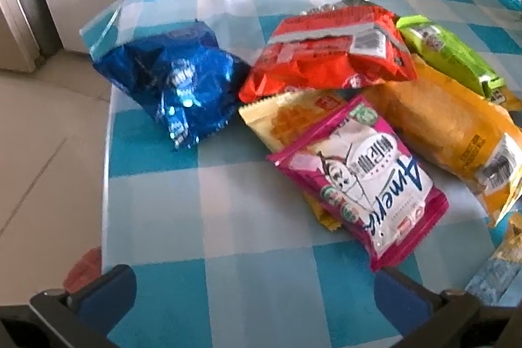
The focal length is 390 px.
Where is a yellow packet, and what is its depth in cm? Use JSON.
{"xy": [445, 121], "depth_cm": 19.2}
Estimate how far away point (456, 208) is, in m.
0.208
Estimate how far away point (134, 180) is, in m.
0.214
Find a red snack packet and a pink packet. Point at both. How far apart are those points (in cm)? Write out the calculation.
Red snack packet: at (344, 47), depth ≈ 19.7 cm
Pink packet: at (350, 159), depth ≈ 19.2 cm
Gap in the image plane ≈ 6.2 cm
Depth gap = 19.7 − 19.2 = 0.5 cm
Total distance = √(gap in the image plane² + depth gap²) = √(6.2² + 0.5²) = 6.2 cm
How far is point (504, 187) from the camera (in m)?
0.175
